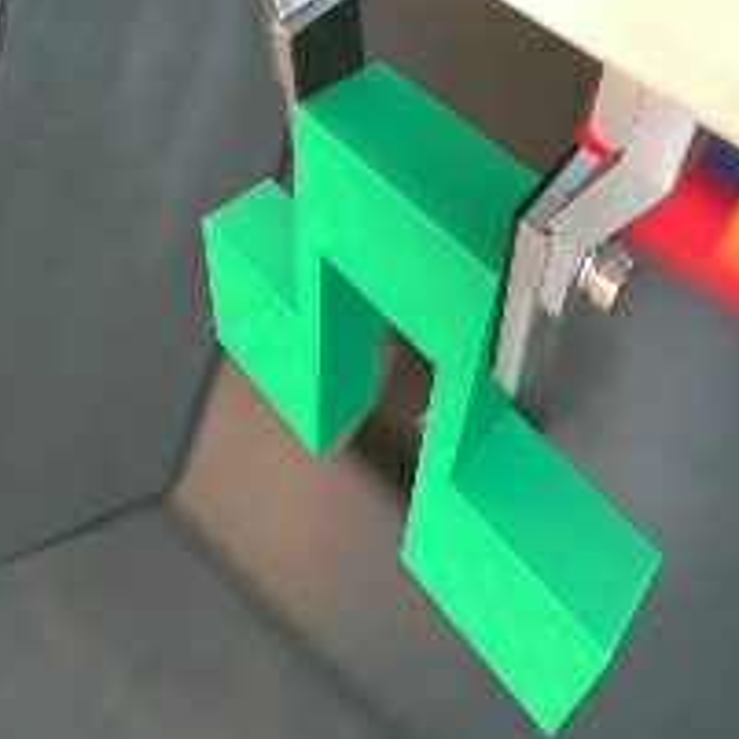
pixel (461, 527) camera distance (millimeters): 159
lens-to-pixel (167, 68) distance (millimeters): 438
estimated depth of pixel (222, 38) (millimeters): 443
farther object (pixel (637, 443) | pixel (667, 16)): pixel (637, 443)
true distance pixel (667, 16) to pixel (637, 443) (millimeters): 371
